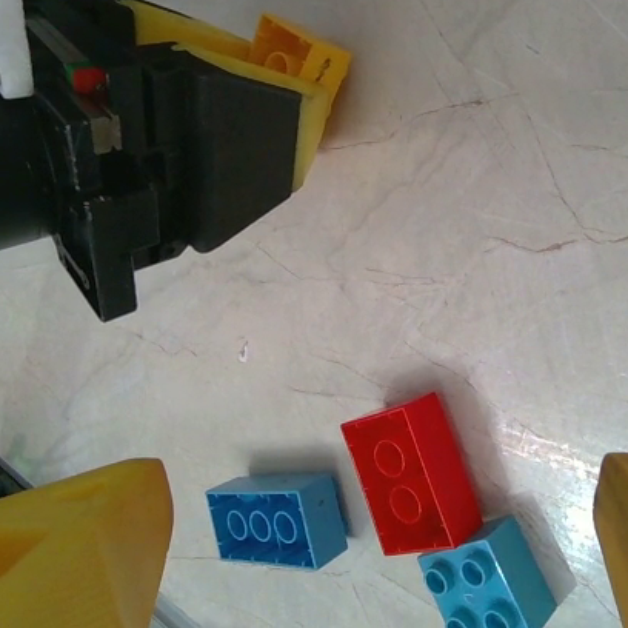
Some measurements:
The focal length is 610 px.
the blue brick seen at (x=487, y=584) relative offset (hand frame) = right 3.5 cm, then down 10.3 cm, then forward 5.8 cm
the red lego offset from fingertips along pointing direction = 8.7 cm
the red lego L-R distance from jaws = right 0.9 cm
